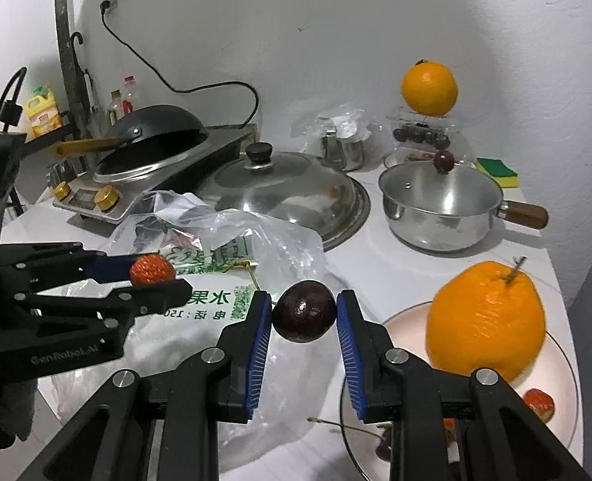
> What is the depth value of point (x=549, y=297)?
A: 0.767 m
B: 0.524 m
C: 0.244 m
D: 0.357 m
C
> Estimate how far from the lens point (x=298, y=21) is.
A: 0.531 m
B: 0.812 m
A
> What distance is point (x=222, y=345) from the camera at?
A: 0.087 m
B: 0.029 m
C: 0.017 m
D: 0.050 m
A
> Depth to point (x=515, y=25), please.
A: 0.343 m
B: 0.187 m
A
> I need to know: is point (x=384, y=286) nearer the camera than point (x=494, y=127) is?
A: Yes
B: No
A
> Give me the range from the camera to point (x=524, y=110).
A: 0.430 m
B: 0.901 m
A
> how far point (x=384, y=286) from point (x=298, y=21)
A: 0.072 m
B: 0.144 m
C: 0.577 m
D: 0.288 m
C
